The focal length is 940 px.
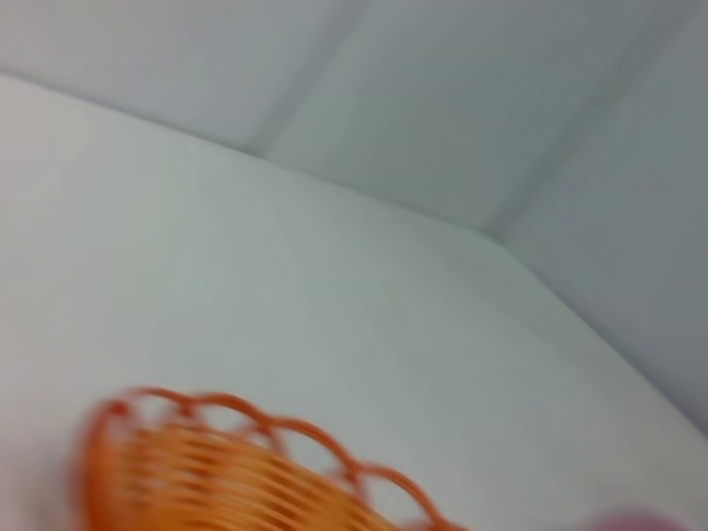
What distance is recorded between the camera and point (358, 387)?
1.435 feet

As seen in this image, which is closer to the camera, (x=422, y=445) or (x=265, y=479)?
(x=265, y=479)

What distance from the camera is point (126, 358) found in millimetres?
325

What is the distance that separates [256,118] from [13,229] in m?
0.280

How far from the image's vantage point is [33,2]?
0.451 meters

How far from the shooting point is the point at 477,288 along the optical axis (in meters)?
0.729

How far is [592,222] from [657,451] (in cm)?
26.5

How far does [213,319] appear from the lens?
39.4cm

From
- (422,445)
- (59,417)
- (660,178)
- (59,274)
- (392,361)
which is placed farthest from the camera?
(660,178)

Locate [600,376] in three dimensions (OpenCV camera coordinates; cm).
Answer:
(19.3, 8.8, 76.1)

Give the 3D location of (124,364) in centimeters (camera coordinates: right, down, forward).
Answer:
(-7.9, 3.4, 32.2)

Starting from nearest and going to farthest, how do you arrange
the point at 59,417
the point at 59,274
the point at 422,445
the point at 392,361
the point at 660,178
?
1. the point at 59,417
2. the point at 59,274
3. the point at 422,445
4. the point at 392,361
5. the point at 660,178

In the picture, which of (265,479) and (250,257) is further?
(250,257)

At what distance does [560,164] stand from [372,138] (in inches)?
10.95

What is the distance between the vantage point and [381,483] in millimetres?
376

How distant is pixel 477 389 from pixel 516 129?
1.105 ft

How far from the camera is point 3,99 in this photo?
43.5 cm

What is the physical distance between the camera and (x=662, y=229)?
0.863 meters

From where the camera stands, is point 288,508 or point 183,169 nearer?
point 288,508

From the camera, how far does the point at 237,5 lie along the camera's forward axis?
532 millimetres

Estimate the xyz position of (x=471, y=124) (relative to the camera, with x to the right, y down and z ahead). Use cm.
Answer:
(9.4, -11.4, 76.9)

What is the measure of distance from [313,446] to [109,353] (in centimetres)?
9.0

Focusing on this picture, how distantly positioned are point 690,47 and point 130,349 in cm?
68.3
